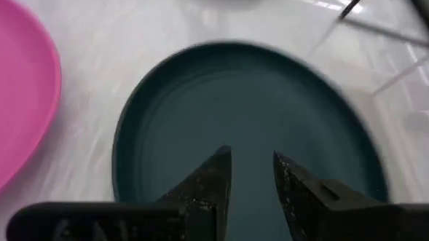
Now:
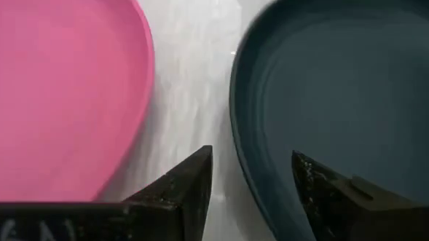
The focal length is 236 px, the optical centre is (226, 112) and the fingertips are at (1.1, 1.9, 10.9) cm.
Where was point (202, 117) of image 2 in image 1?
[102, 144]
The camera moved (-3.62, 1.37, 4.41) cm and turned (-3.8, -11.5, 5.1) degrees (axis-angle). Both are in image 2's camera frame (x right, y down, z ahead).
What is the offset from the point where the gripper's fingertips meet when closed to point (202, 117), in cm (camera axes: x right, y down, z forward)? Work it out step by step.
In image 1: (102, 144)
Lens distortion: small
With the camera's turn undone = (102, 144) rotated by (3.8, 11.5, -5.1) degrees = (160, 134)
Disparity in x = 160 - 202 = -42 px
Pixels from centre = 160 - 226 = -66 px
Depth = (focal length × move right - pixels from centre × move ahead) / disparity = (236 × (-3.62) - (-66) × 4.41) / (-42) = (-854.32 - (-291.06)) / (-42) = -563.26 / (-42) = 13.4 cm
Right of the camera = (x - centre x) × depth / focal length = (202 - 226) × 13.4 / 236 = -1.4 cm
Down from the camera = (y - centre y) × depth / focal length = (117 - 112) × 13.4 / 236 = 0.3 cm
From the fingertips = (right, down, depth) - fingertips = (-1.4, 0.3, 13.4) - (1.1, 1.9, 10.9) = (-2.5, -1.6, 2.5) cm
Between the fingers? no
